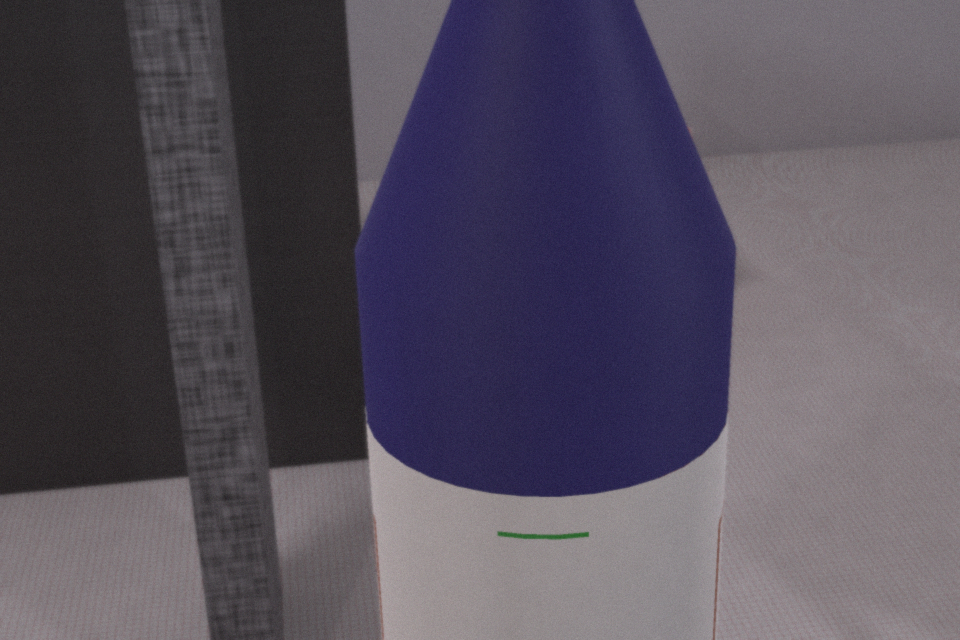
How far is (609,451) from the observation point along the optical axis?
0.263 m

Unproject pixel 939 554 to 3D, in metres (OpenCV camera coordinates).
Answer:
(0.616, 0.314, 1.902)

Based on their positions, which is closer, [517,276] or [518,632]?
[517,276]

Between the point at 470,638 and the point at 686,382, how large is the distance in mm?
68

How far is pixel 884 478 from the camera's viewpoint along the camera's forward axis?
2.080 metres

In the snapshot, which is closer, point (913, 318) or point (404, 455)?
point (404, 455)

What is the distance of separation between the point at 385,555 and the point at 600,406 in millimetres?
66

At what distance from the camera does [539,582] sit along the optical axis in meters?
0.274

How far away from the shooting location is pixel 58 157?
6.258 feet

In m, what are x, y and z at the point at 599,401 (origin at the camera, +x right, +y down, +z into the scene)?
(0.022, 0.015, 0.258)

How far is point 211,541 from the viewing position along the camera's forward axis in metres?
1.487

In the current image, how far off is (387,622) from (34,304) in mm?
1790

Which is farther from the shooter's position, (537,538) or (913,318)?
(913,318)

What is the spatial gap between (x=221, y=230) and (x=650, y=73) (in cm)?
112.3

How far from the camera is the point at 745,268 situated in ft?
9.196

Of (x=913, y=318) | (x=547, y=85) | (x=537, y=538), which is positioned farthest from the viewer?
(x=913, y=318)

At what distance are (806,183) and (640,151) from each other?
10.111 feet

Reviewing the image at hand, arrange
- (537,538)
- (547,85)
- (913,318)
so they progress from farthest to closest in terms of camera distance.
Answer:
(913,318), (537,538), (547,85)

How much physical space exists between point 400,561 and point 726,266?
0.089m

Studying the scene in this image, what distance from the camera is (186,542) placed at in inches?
77.96

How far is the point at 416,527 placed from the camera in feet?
0.924

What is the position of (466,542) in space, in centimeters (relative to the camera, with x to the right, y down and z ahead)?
(-0.3, 4.3, 27.4)

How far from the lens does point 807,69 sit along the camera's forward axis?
132.76 inches
